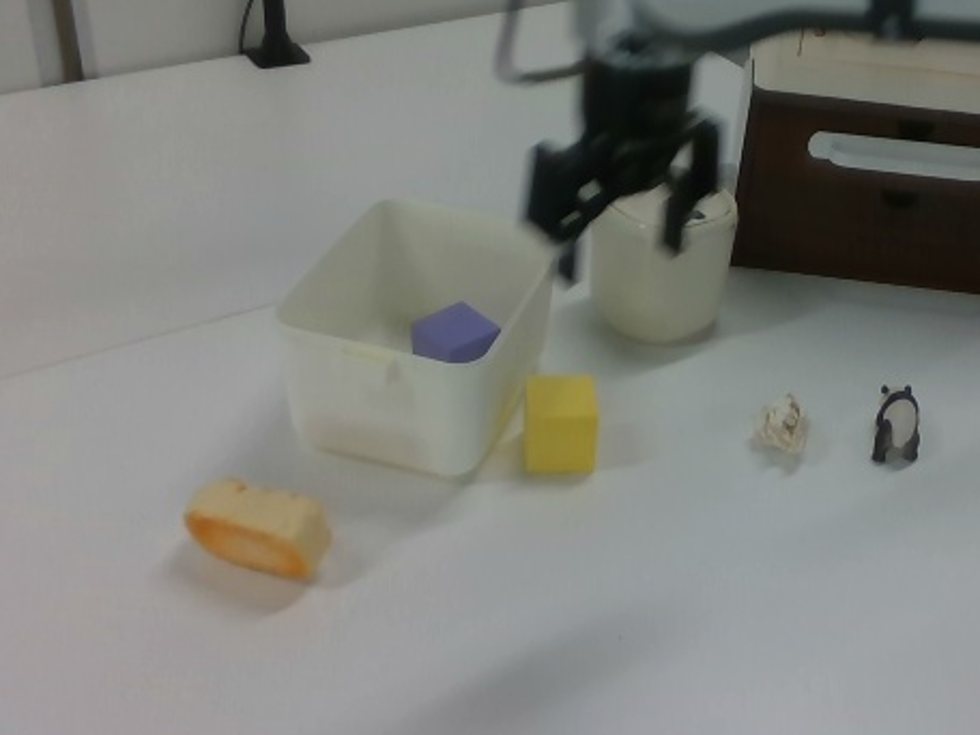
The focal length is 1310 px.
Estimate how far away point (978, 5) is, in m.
0.59
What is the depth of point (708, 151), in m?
0.90
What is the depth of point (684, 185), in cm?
89.2
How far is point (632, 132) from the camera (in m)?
0.82
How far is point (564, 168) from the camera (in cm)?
82.1
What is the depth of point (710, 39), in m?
0.66
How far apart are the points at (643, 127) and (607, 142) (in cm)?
3.0
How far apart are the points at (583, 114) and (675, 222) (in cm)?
12.4
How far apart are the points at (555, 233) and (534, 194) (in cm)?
2.8
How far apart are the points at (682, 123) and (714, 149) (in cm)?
7.2
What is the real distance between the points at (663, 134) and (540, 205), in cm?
9.5
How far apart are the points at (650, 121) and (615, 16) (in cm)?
7.3
